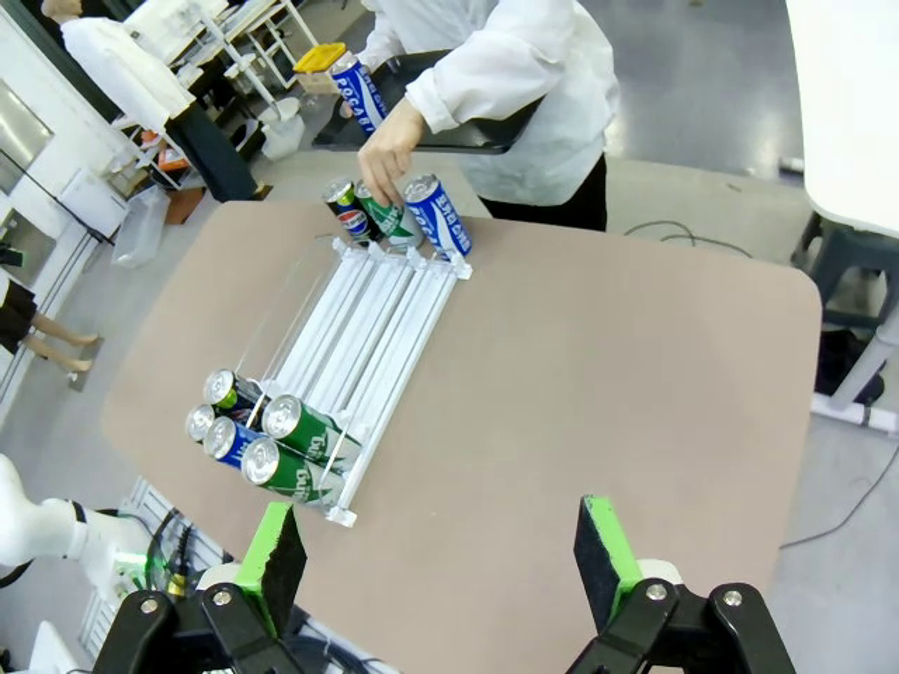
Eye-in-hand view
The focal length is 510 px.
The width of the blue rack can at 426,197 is 5.1 centimeters.
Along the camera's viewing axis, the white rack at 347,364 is 70.2 centimeters out.
